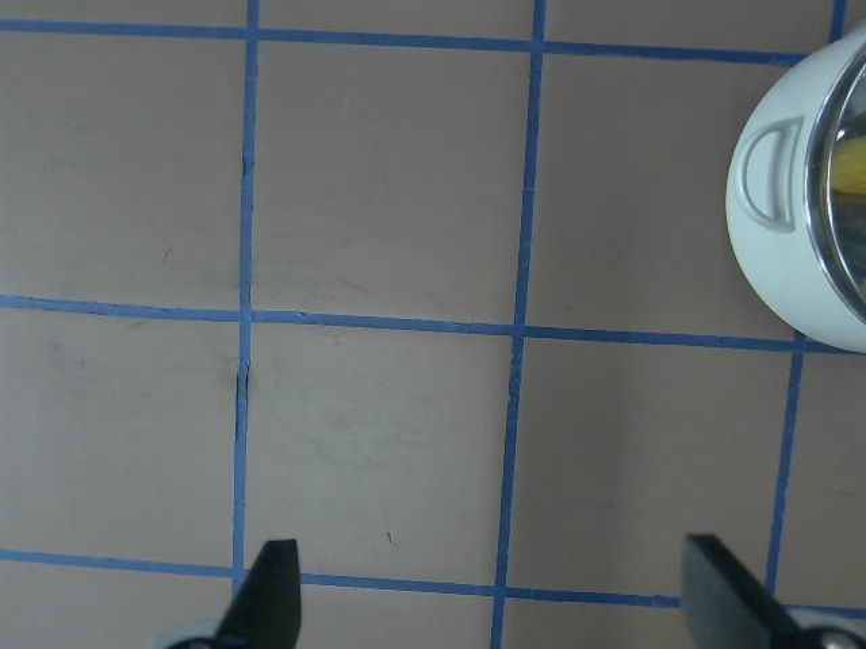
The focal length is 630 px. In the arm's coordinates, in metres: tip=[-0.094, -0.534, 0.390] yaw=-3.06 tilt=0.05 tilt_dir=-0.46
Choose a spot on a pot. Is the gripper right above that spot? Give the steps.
Pot: at (777, 231)
Spot straight below the gripper: (468, 355)
Offset right in the image ≈ 0.208 m
Offset up in the image ≈ 0.097 m
Image right, in the arm's axes = (cos(yaw), sin(yaw)) = (cos(-3.06), sin(-3.06)) = (-0.997, -0.082)
Image up, in the arm's axes = (-sin(yaw), cos(yaw)) = (0.082, -0.997)
Move = offset right * image right + offset up * image up = 0.208 * (-0.997, -0.082) + 0.097 * (0.082, -0.997) = (-0.199, -0.114) m
Goal = tip + move = (-0.094, -0.534) + (-0.199, -0.114) = (-0.293, -0.648) m
Length of the move = sqrt((-0.199)^2 + (-0.114)^2) = 0.229 m
Lined up (within 0.02 m)? 0.229 >= 0.02, so no
